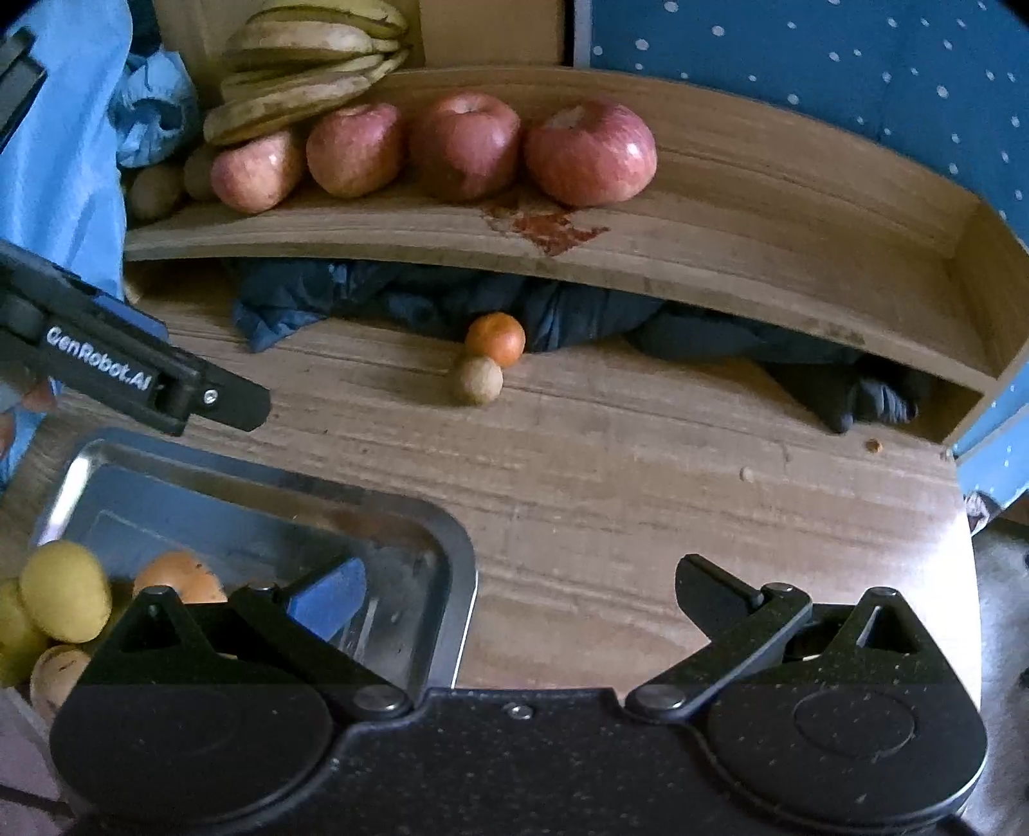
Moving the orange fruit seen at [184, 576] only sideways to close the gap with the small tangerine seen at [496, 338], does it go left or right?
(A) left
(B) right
B
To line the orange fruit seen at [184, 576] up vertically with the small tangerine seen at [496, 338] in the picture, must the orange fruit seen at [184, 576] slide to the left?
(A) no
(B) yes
A
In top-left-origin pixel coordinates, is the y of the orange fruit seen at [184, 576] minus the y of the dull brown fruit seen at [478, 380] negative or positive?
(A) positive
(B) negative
A
